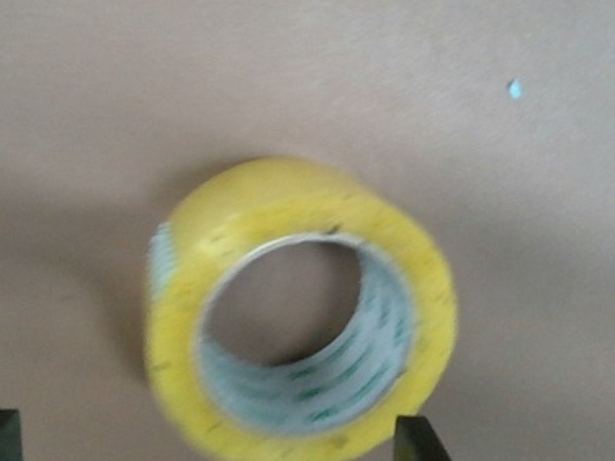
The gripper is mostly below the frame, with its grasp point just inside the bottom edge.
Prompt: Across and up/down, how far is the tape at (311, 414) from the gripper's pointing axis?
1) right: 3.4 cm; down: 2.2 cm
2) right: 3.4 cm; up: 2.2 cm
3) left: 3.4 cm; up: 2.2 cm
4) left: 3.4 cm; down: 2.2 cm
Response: 1

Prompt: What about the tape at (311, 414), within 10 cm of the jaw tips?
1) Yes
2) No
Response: 1

